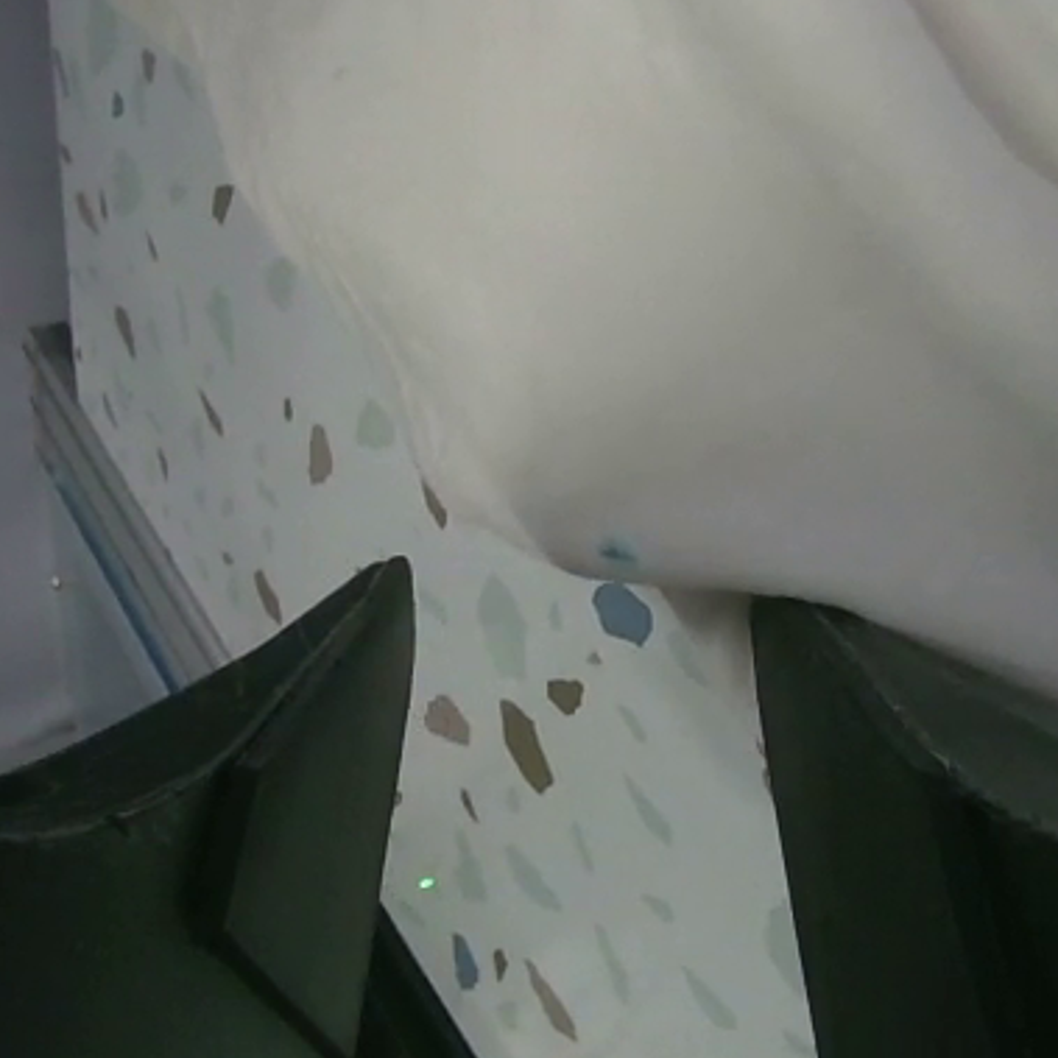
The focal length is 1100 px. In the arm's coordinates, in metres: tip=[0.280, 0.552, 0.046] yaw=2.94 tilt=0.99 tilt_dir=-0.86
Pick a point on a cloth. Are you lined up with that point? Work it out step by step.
Cloth: at (889, 196)
Where the gripper would land if lowered vertically: (656, 563)
Offset right in the picture ~ 0.031 m
Offset up in the picture ~ 0.053 m
Picture right, in the arm's axes = (cos(yaw), sin(yaw)) = (cos(2.94), sin(2.94)) = (-0.980, 0.200)
Picture up, in the arm's axes = (-sin(yaw), cos(yaw)) = (-0.200, -0.980)
Move = offset right * picture right + offset up * picture up = 0.031 * (-0.980, 0.200) + 0.053 * (-0.200, -0.980) = (-0.041, -0.046) m
Goal = tip + move = (0.280, 0.552) + (-0.041, -0.046) = (0.239, 0.506) m
Length of the move = sqrt((-0.041)**2 + (-0.046)**2) = 0.062 m
Lined up (within 0.02 m)? 0.062 >= 0.02, so no
